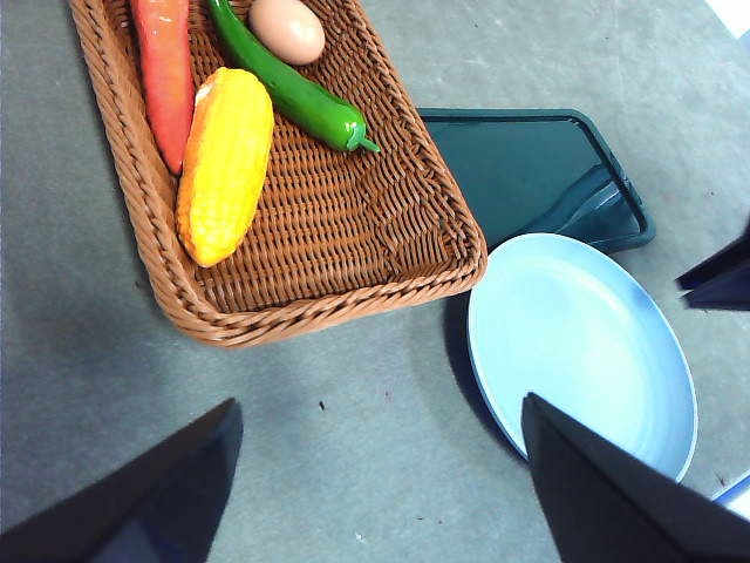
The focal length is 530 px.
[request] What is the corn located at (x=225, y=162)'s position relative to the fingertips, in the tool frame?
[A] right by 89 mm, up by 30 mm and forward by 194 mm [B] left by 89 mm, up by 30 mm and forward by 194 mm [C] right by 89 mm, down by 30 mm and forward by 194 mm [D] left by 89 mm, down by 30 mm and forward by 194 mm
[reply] B
